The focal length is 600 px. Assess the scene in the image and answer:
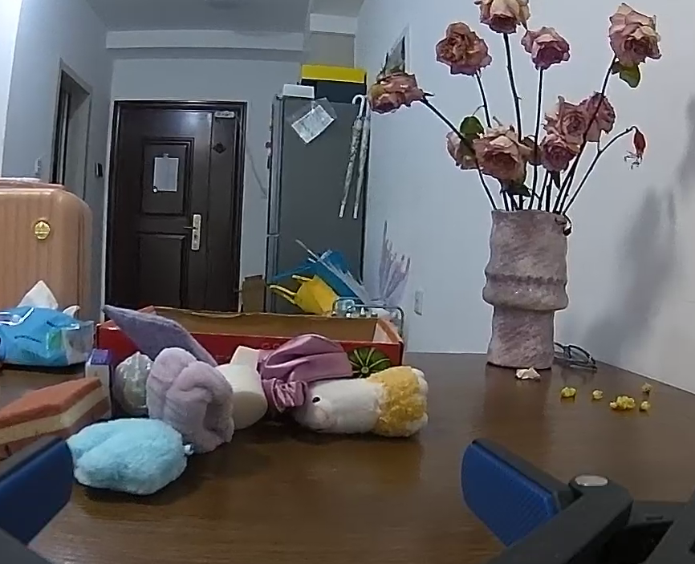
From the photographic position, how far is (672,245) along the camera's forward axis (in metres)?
0.821

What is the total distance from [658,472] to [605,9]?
876 mm

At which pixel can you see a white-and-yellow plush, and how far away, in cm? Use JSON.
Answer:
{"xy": [370, 403], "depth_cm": 51.0}

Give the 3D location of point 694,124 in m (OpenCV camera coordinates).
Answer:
(0.520, -0.232, 0.757)

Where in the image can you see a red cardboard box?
(270, 337)

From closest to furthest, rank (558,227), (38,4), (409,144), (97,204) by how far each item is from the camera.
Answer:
(558,227) < (409,144) < (38,4) < (97,204)

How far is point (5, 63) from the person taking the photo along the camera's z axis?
264.4cm

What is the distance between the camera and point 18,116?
2.850 m

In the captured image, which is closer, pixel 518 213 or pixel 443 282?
pixel 518 213

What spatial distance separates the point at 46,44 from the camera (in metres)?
3.138

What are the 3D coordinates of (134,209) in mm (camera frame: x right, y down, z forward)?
(-1828, -636, 4916)

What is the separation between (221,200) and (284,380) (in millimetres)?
4694

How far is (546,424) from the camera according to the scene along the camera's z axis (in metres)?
0.587

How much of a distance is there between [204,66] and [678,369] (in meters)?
4.899

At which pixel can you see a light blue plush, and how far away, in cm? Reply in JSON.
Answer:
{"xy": [129, 455], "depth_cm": 34.9}

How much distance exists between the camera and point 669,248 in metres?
0.828

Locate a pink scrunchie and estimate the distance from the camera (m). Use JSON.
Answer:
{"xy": [306, 369], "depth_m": 0.527}

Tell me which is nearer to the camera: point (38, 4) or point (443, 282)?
point (443, 282)

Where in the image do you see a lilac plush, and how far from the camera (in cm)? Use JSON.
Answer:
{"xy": [193, 397], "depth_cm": 39.6}

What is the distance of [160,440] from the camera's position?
37.3 centimetres

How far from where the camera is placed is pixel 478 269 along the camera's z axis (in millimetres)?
1672

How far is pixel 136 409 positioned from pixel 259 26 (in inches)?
181.52

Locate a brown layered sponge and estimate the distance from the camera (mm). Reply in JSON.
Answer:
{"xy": [49, 415], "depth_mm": 376}
